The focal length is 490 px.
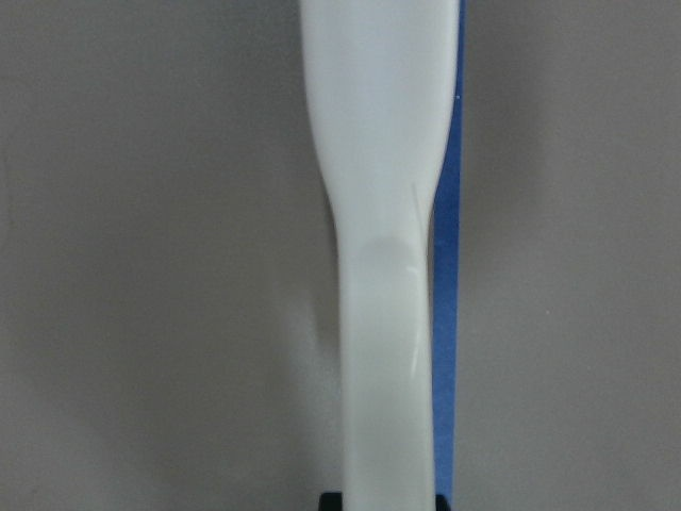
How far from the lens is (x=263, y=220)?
192 millimetres

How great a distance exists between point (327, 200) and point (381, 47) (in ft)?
0.223

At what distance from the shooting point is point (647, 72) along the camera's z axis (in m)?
0.178

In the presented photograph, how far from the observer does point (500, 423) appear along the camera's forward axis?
21.9 cm

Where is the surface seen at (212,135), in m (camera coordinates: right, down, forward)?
(-0.048, -0.044, 0.183)

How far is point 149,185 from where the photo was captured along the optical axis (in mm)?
189

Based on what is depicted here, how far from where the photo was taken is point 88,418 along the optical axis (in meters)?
0.217

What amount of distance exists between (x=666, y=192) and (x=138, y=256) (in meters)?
0.209

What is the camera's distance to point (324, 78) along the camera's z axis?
141 mm

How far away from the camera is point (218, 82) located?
0.178 metres

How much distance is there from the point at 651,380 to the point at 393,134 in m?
0.168

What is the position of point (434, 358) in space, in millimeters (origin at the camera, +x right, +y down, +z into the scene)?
(40, 45, 210)

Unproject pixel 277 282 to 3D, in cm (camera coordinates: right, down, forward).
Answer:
(-2.6, 1.2, 20.0)

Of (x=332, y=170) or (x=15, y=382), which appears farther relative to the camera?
(x=15, y=382)

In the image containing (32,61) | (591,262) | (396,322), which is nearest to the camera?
(396,322)

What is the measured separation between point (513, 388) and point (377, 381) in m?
0.105

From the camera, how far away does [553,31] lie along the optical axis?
0.174 metres

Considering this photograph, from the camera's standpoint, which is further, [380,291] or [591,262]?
[591,262]

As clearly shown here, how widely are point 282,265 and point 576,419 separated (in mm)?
147

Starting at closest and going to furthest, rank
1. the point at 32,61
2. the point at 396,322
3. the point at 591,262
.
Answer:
the point at 396,322 → the point at 32,61 → the point at 591,262

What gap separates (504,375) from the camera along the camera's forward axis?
213mm

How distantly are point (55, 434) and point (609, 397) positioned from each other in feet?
0.807

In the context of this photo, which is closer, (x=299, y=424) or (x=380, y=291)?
(x=380, y=291)
